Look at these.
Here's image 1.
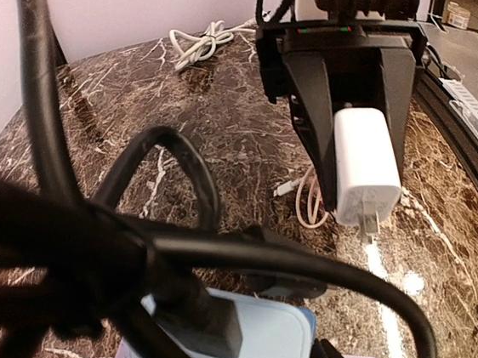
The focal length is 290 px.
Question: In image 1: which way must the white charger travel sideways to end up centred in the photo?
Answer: left

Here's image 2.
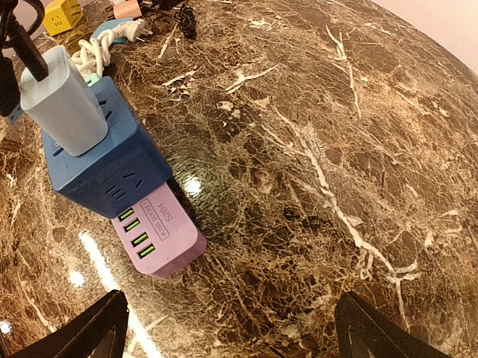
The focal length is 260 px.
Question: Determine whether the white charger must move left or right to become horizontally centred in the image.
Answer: right

